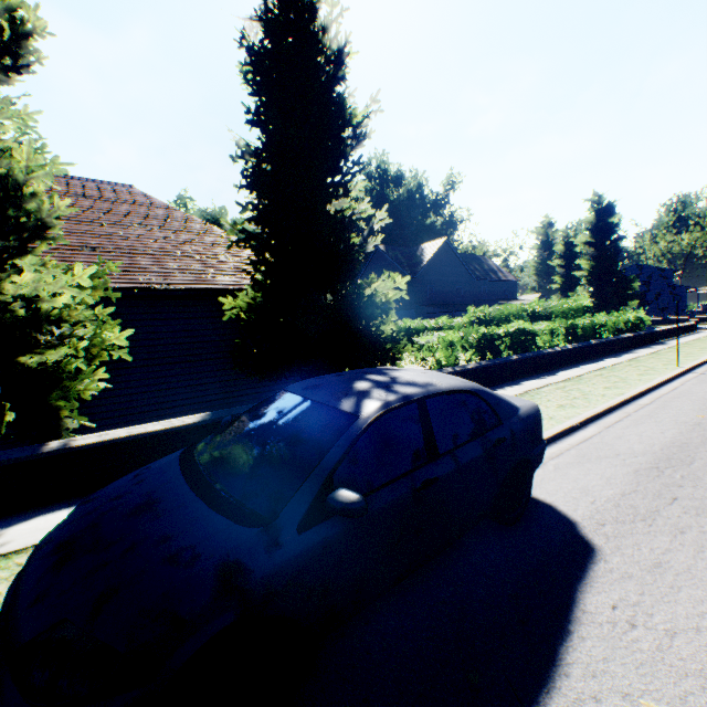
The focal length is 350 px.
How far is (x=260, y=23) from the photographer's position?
329 inches

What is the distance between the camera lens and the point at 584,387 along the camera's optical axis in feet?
32.0

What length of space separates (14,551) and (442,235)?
5114cm

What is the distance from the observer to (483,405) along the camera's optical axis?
3.53m

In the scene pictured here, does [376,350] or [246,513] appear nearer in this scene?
[246,513]

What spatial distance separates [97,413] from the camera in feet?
27.7

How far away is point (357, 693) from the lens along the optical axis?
7.00 ft

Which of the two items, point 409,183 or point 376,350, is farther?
point 409,183

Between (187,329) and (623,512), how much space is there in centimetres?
967

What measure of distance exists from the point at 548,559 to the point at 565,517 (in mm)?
831

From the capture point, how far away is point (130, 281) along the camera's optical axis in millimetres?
8750

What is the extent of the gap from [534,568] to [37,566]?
3.64 metres

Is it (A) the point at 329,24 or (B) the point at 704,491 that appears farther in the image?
(A) the point at 329,24

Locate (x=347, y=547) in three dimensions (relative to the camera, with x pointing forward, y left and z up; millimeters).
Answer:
(2258, 39, -1238)

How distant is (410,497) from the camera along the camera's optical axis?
2.63 meters

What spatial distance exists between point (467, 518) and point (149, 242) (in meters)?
11.2

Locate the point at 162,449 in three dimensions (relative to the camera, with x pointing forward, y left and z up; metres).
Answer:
(5.66, 3.05, -1.53)

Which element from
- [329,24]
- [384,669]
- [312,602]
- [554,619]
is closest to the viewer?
[312,602]

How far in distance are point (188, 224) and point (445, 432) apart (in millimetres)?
12233

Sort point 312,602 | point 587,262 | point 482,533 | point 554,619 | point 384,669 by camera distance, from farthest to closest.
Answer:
point 587,262, point 482,533, point 554,619, point 384,669, point 312,602

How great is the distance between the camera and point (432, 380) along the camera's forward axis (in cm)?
346

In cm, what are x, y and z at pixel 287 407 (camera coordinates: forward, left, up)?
(316, 59, -48)

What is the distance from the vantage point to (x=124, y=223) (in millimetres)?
10773
